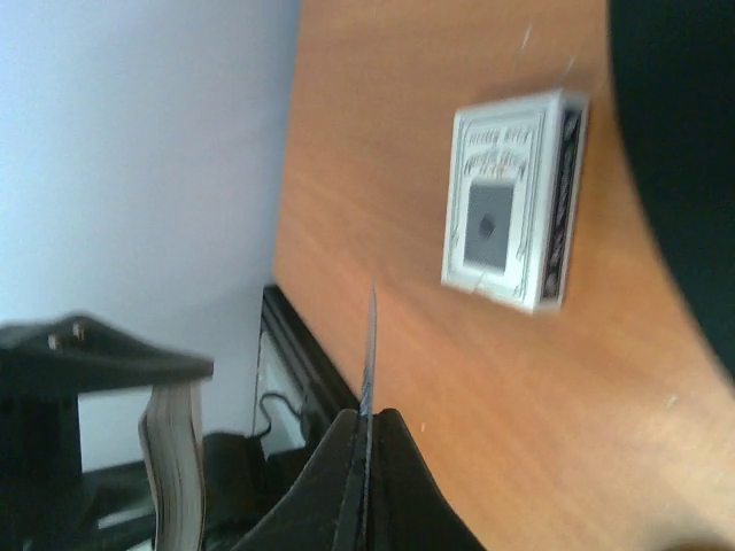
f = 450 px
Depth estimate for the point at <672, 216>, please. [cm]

Approx. 15.5 centimetres

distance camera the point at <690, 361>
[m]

Approx. 0.153 metres

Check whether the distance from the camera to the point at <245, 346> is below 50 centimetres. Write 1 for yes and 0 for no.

0

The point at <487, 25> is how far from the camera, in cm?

Approx. 23.3 centimetres

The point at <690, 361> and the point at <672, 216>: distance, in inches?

Approx. 2.0 inches

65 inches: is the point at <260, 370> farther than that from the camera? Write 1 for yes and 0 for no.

0

